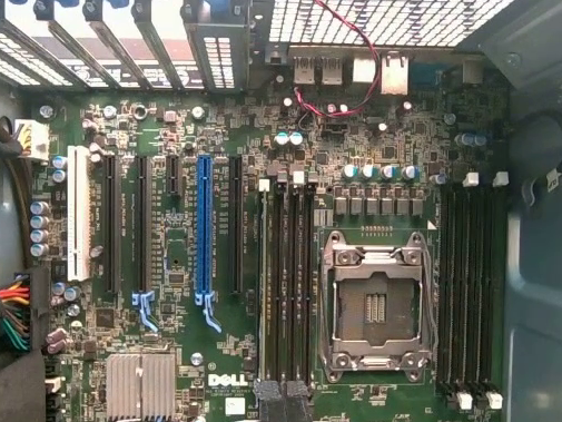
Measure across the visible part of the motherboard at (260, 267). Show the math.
Actual size ≈ 30.9 cm
Opposite edges: (51, 267), (502, 267)
Size in the image = 502 − 51 = 451 px
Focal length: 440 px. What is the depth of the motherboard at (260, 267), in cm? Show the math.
Distance = focal length × actual size / size in the image = 440 × 30.9 / 451 = 30.1 cm
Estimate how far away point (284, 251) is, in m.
0.299
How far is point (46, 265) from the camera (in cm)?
29.4
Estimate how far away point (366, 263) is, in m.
0.294
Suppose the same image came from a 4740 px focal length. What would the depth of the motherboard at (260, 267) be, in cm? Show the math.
Distance = focal length × actual size / size in the image = 4740 × 30.9 / 451 = 324.8 cm
